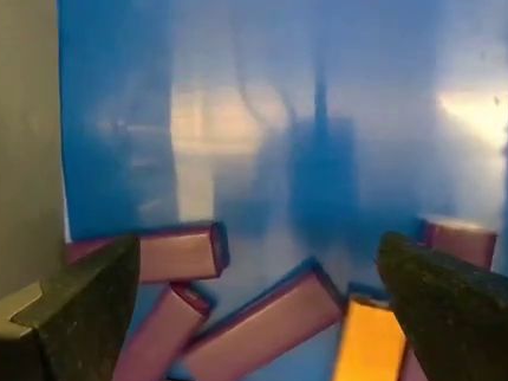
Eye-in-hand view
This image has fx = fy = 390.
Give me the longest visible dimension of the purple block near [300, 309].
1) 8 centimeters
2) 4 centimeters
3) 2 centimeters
1
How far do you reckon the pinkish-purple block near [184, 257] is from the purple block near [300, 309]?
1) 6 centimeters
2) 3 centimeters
1
